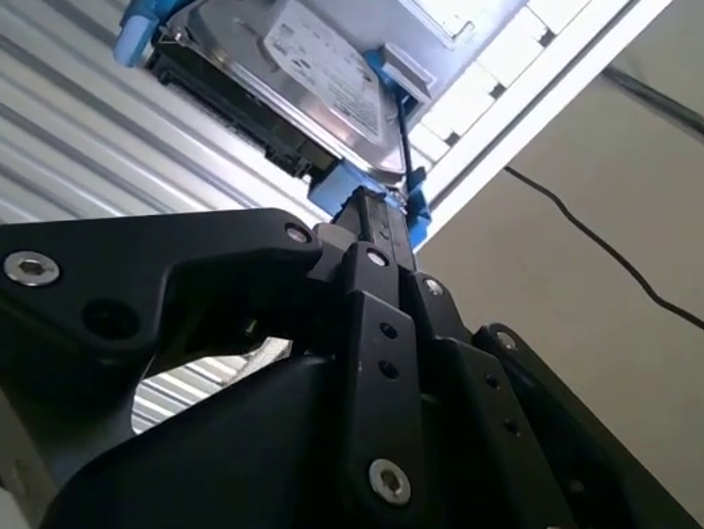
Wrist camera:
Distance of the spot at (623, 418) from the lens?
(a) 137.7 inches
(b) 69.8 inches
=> (b) 69.8 inches
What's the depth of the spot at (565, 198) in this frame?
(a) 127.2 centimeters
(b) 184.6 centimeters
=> (a) 127.2 centimeters
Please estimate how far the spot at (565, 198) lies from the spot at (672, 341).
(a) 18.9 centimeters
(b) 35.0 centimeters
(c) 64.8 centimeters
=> (c) 64.8 centimeters
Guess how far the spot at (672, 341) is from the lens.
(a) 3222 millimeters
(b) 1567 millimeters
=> (b) 1567 millimeters
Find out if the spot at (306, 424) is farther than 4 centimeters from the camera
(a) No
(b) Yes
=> (b) Yes
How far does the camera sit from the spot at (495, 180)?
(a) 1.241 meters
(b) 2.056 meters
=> (a) 1.241 meters
